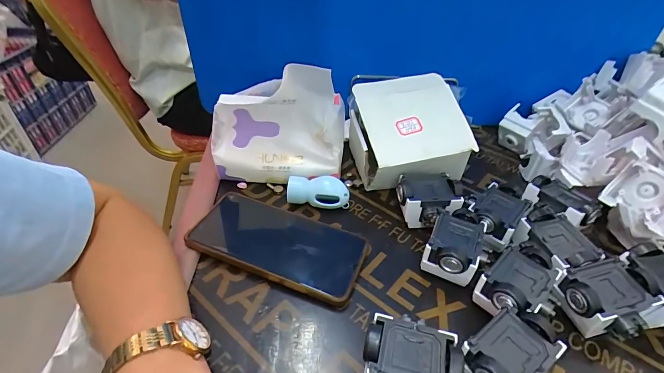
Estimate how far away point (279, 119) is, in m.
0.35
